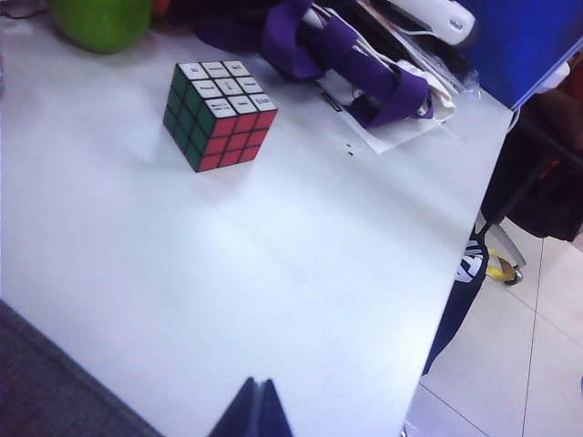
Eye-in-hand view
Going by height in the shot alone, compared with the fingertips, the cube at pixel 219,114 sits higher.
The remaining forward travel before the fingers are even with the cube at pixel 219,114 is 21.2 cm.
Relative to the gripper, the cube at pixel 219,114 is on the left.
